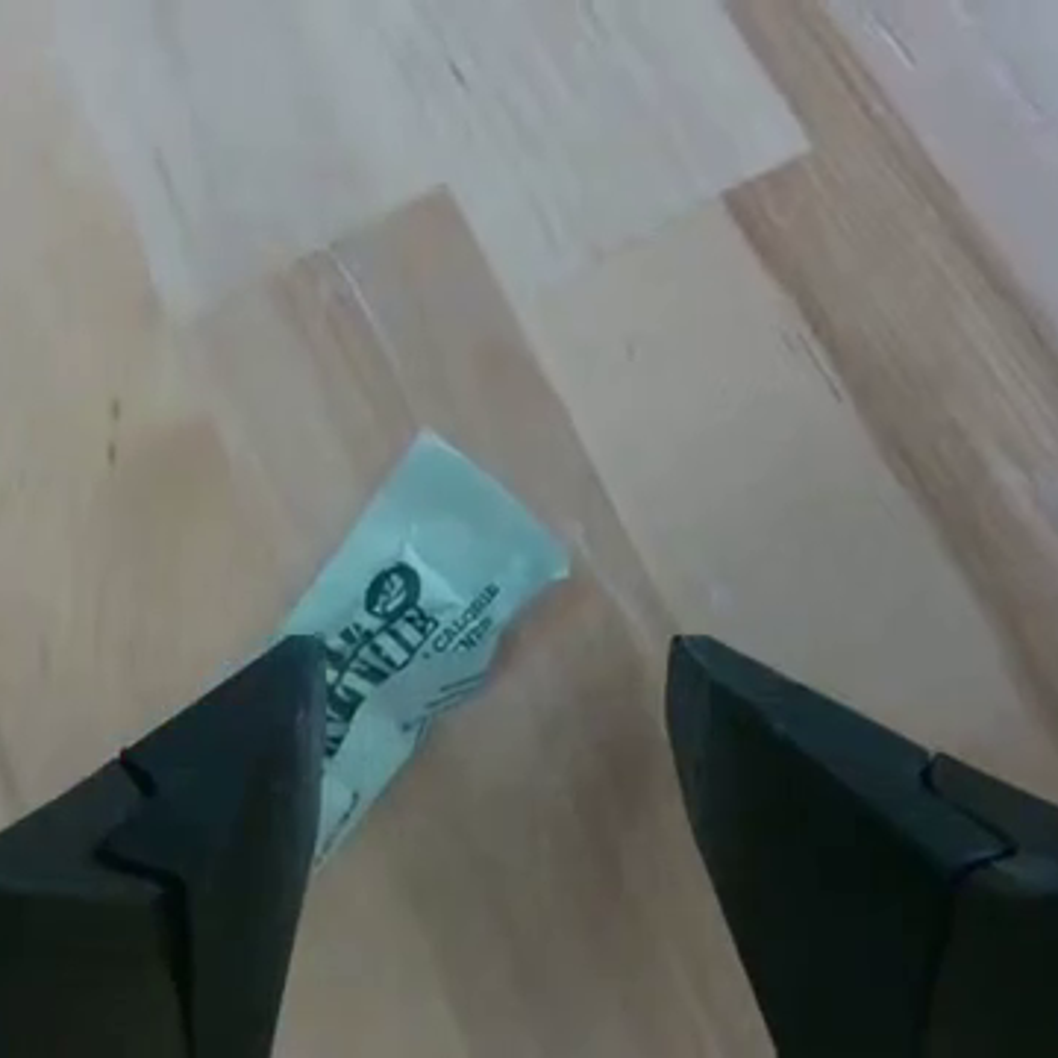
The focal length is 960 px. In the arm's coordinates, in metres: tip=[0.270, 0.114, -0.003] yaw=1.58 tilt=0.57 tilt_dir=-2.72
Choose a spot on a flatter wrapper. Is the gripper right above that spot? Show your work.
Flatter wrapper: at (448, 556)
Where the gripper would land: (531, 689)
Offset right in the image ≈ -0.010 m
Offset up in the image ≈ 0.016 m
Image right, in the arm's axes = (cos(yaw), sin(yaw)) = (cos(1.58), sin(1.58)) = (-0.009, 1.000)
Image up, in the arm's axes = (-sin(yaw), cos(yaw)) = (-1.000, -0.009)
Move = offset right * image right + offset up * image up = -0.010 * (-0.009, 1.000) + 0.016 * (-1.000, -0.009) = (-0.016, -0.010) m
New position = tip + move = (0.270, 0.114) + (-0.016, -0.010) = (0.254, 0.104) m
Distance to move = sqrt((-0.016)^2 + (-0.010)^2) = 0.019 m
Lined up (within 0.02 m)? 0.019 < 0.02, so yes
